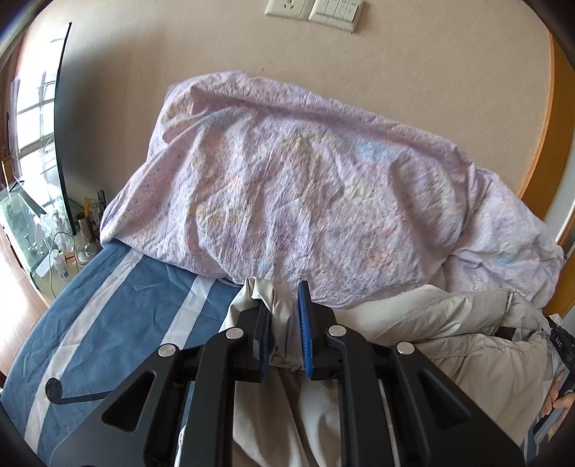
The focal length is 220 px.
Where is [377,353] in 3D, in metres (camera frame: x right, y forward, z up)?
(0.034, 0.068, -0.045)

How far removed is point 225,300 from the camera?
0.939ft

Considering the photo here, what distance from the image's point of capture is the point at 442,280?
0.294 m

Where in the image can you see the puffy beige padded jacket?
(449, 334)

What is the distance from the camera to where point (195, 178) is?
265mm

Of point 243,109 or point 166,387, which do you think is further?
point 243,109

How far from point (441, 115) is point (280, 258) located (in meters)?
0.392

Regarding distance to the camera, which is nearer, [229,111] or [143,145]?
[229,111]

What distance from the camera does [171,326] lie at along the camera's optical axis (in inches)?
9.13

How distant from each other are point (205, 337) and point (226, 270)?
9.1cm

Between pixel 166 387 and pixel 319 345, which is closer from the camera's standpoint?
pixel 166 387

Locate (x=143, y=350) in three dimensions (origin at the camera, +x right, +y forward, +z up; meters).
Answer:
(-0.169, 0.192, -0.138)

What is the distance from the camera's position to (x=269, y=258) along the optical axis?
0.267 meters

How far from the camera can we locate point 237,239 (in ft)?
0.871

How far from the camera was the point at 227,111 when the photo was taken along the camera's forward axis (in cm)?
28.1

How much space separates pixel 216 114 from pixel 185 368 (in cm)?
31.3

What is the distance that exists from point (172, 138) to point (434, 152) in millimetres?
394

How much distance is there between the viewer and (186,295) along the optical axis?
27.4cm
